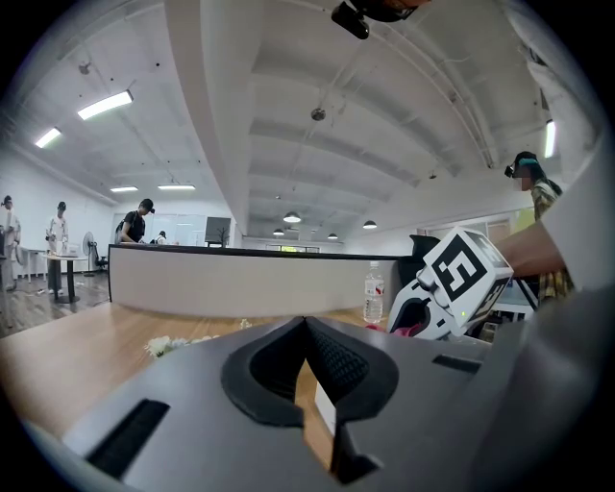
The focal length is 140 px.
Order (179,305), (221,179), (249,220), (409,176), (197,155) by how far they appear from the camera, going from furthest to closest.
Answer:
(249,220) > (409,176) > (197,155) > (221,179) > (179,305)

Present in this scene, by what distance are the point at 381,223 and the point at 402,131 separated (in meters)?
3.577

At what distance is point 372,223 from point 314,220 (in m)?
2.322

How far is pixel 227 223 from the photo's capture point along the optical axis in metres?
4.259

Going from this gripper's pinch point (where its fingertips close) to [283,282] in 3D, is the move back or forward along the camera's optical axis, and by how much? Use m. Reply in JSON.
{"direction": "forward", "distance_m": 0.449}

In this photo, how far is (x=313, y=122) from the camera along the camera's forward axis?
2.323 meters

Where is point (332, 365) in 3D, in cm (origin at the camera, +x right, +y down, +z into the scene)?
(1.8, 7.0, 7.1)

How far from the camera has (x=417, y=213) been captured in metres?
4.083

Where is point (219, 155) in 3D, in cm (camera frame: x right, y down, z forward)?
(-98.3, -109.4, 139.8)

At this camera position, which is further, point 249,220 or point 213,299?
point 249,220

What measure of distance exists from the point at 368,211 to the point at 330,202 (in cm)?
173.8

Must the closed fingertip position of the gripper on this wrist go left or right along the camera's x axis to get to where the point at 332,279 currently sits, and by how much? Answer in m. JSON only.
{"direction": "right", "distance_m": 0.119}

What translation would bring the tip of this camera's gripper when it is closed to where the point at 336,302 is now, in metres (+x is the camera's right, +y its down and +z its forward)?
(0.145, 0.194, 0.515)

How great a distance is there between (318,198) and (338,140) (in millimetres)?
2349

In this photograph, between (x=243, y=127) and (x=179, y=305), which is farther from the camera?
(x=243, y=127)

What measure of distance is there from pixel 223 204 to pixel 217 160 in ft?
10.466

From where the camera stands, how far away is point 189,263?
1.483 ft

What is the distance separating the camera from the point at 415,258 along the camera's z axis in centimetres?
72.9

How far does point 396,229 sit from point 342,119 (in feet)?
13.522

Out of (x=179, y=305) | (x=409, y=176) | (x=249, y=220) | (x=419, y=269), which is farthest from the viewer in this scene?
(x=249, y=220)

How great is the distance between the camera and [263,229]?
561.6 cm

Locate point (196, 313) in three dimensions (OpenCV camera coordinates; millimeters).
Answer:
(-397, 247, 442)

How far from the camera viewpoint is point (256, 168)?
362.7 cm

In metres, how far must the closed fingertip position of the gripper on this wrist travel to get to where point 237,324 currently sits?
0.451

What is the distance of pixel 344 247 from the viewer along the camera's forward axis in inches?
232.09

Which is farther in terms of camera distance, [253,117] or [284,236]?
[284,236]

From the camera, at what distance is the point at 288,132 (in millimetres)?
2626
